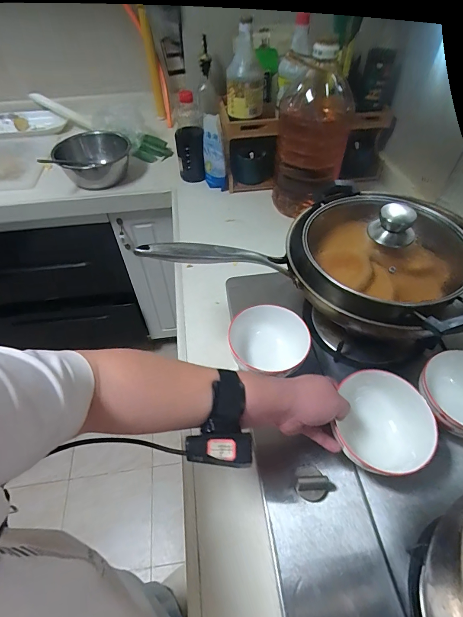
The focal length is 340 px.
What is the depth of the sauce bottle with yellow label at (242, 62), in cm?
85.1
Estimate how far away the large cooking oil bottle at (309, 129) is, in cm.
75.6
